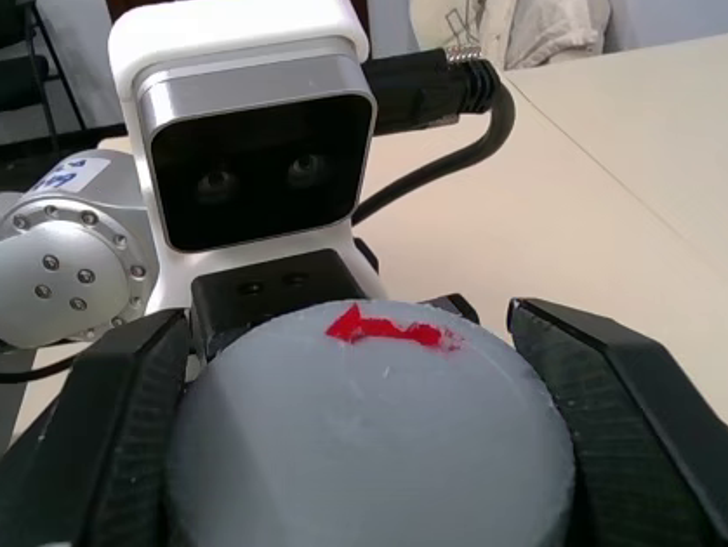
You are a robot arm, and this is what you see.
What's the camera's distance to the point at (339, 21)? 4.7in
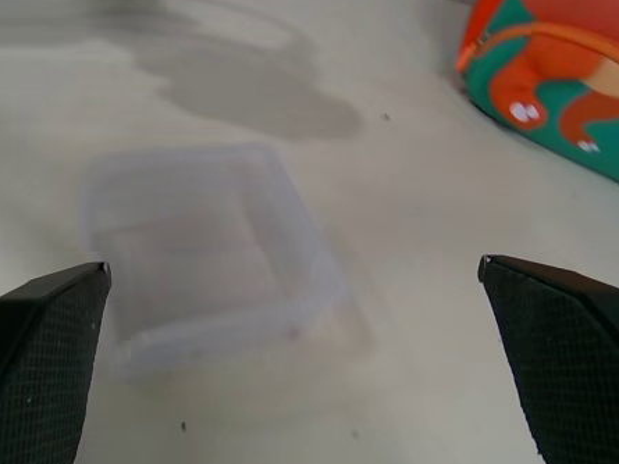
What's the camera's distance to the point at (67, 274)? 3.6in
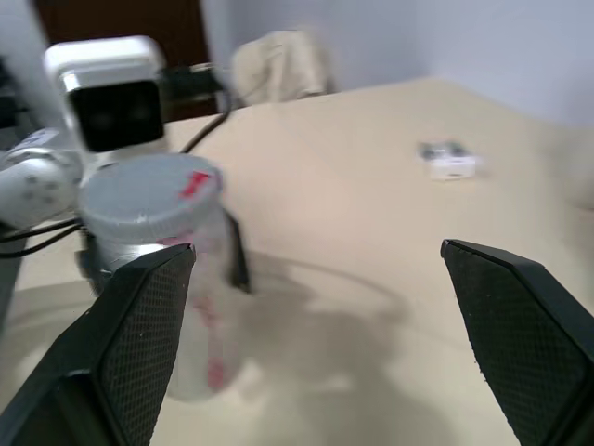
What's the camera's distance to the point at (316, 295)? 12.9in
